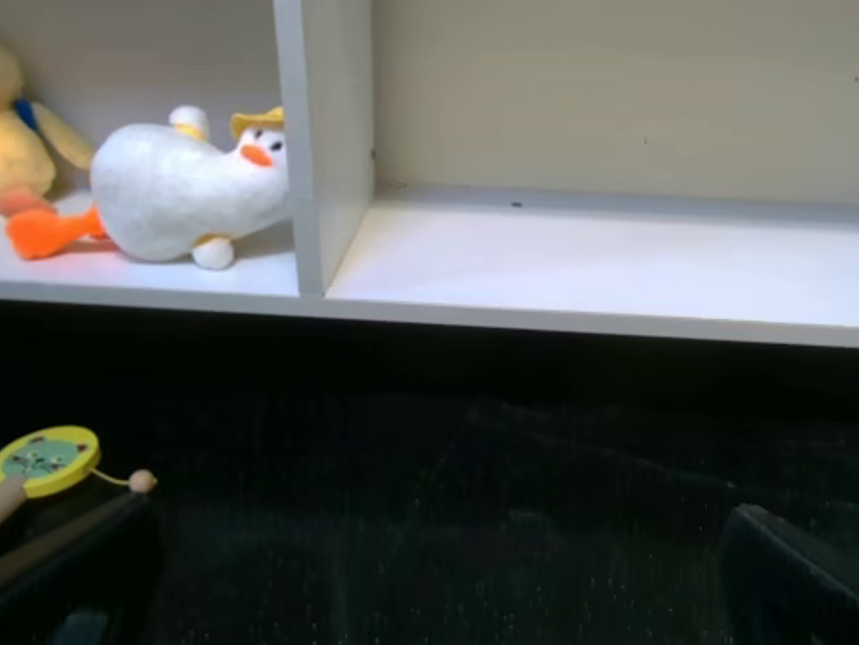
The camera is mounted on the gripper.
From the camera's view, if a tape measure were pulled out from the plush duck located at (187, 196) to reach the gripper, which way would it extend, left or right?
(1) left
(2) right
2
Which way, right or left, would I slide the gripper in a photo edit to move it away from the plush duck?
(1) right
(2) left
1
